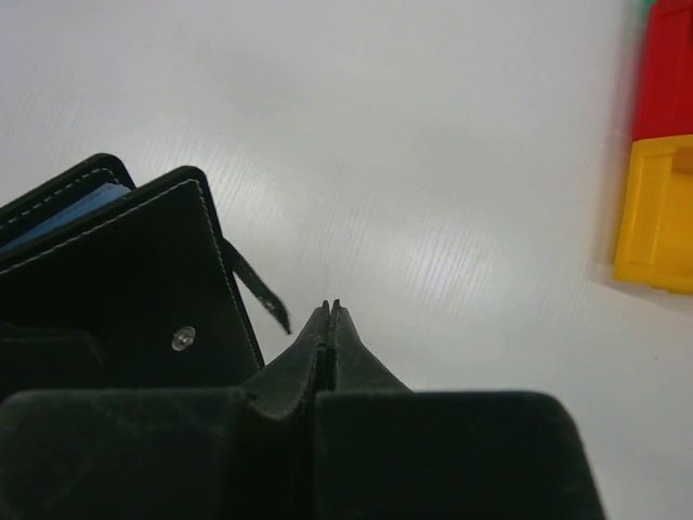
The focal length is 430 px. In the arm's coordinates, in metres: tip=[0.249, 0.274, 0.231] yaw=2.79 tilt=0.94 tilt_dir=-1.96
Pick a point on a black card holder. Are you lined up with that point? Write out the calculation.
Black card holder: at (133, 275)
Spot straight below the gripper: (328, 303)
Gap right in the picture ≈ -0.052 m
Gap up in the picture ≈ 0.014 m
Picture right, in the arm's axes = (cos(yaw), sin(yaw)) = (cos(2.79), sin(2.79)) = (-0.939, 0.344)
Picture up, in the arm's axes = (-sin(yaw), cos(yaw)) = (-0.344, -0.939)
Move = gap right × picture right + gap up × picture up = -0.052 × (-0.939, 0.344) + 0.014 × (-0.344, -0.939) = (0.044, -0.031) m
Goal = tip + move = (0.249, 0.274) + (0.044, -0.031) = (0.293, 0.243) m
Distance to move = √(0.044² + (-0.031)²) = 0.054 m
Lined up (within 0.02 m)? 0.054 ≥ 0.02, so no
